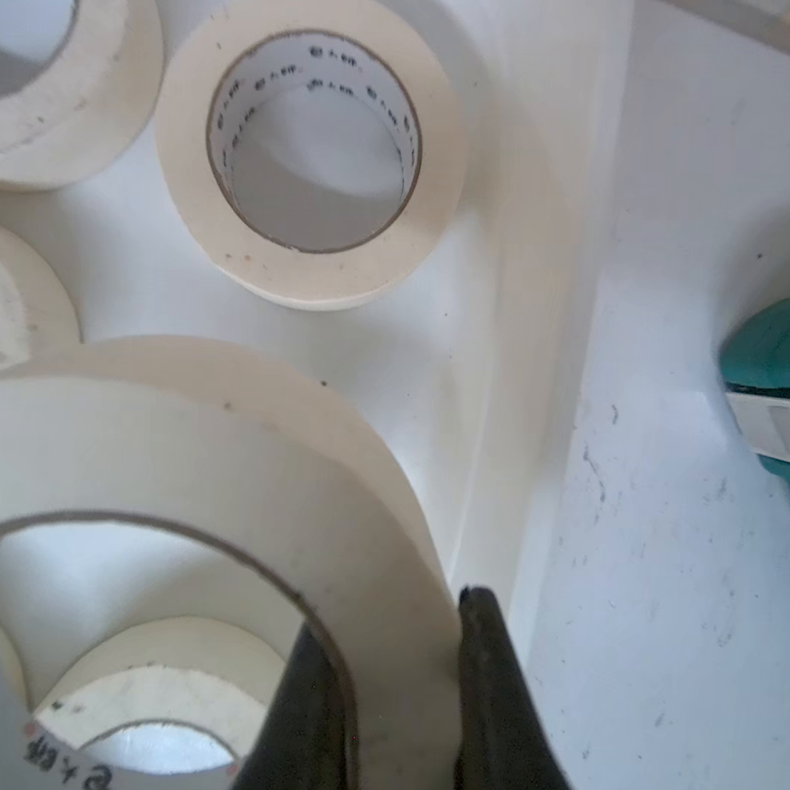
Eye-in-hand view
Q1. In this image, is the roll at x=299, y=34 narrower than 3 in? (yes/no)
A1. No

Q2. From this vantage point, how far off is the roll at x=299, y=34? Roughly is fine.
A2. 8 in

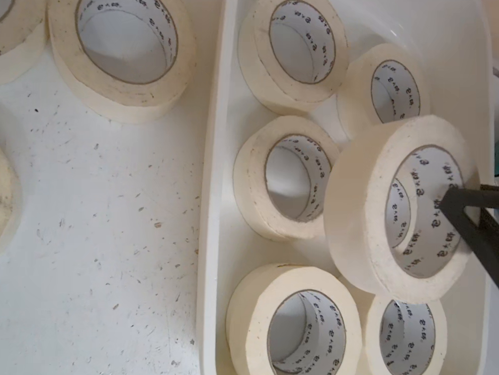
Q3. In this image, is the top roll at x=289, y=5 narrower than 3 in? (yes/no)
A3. No

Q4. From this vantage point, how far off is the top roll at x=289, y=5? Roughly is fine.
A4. 13 in

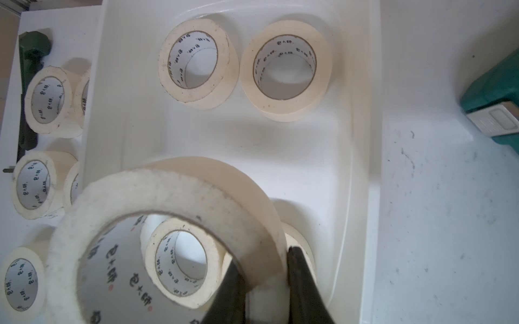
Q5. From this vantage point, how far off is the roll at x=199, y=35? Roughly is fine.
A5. 11 in

